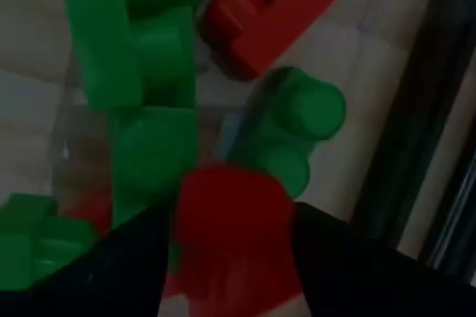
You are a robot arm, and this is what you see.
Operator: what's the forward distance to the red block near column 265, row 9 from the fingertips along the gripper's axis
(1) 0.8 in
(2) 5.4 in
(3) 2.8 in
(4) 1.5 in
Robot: (3) 2.8 in
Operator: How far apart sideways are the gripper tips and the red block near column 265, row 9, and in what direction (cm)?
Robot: right: 1.7 cm
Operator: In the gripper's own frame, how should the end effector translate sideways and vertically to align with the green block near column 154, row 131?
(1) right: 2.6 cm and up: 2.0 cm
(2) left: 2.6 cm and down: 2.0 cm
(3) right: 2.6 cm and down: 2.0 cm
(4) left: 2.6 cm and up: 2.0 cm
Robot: (4) left: 2.6 cm and up: 2.0 cm
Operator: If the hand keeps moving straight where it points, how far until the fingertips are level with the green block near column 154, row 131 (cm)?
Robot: 2.3 cm
